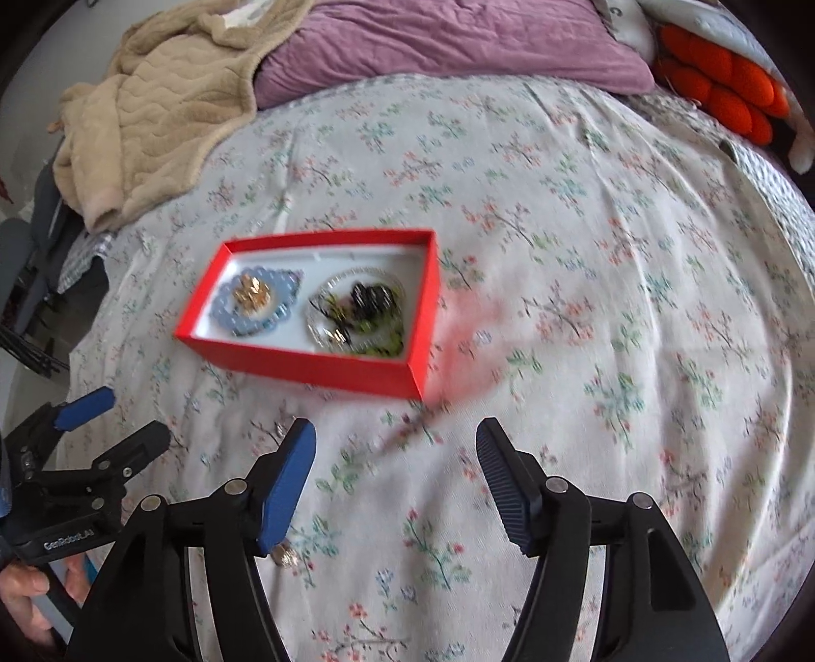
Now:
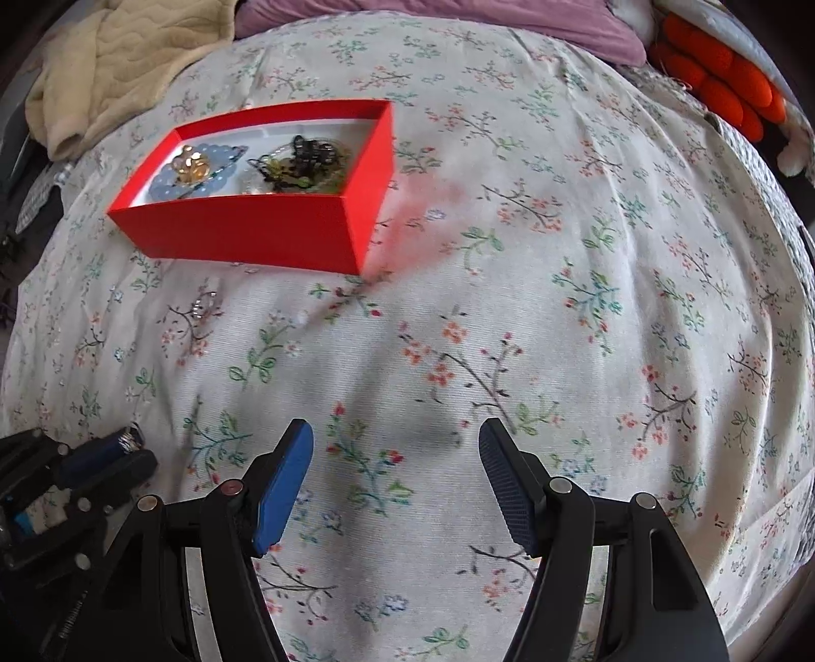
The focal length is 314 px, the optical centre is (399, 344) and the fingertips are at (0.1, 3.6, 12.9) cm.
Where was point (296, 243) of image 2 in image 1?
[367, 383]
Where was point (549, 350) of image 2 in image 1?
[579, 454]
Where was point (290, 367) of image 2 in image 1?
[370, 482]
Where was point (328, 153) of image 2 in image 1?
[385, 297]
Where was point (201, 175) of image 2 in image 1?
[264, 302]
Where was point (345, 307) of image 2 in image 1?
[414, 436]
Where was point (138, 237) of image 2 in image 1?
[207, 354]
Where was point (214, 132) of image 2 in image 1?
[266, 251]
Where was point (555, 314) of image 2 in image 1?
[585, 423]
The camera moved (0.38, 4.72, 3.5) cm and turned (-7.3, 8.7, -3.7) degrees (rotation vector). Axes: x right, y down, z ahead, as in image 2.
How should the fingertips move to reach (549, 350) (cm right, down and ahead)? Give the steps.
Same point in image 1: (579, 454)
Lens distortion: too large to triangulate
Depth by eye ≈ 14.0 cm
Right of the camera ≈ 7.3 cm
Down from the camera ≈ 0.3 cm
Offset = (right, down, depth) − fingertips = (7.3, 0.3, 14.0) − (0.1, 3.6, 12.9) = (7.2, -3.3, 1.1) cm
Would the fingertips close on that exact spot? no
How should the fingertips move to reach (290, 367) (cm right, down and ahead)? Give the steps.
Same point in image 1: (370, 482)
Lens distortion: too large to triangulate
Depth by eye ≈ 14.5 cm
Right of the camera ≈ -5.2 cm
Down from the camera ≈ 1.1 cm
Offset = (right, down, depth) − fingertips = (-5.2, 1.1, 14.5) − (0.1, 3.6, 12.9) = (-5.3, -2.5, 1.6) cm
Would the fingertips close on that exact spot? no
